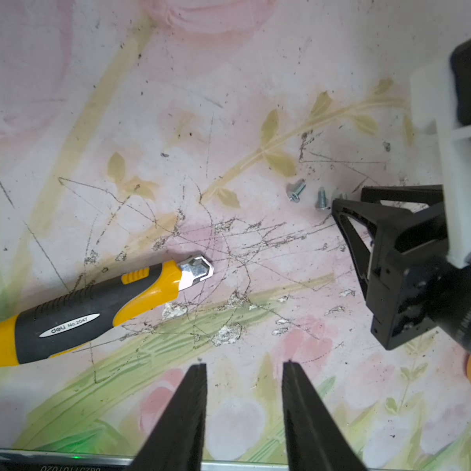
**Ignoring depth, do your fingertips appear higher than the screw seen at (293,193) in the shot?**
No.

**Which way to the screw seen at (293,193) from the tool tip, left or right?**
Pretty sure it's right.

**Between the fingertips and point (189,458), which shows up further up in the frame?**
In the frame, the fingertips appear further up.

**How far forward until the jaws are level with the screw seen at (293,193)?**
143 millimeters.

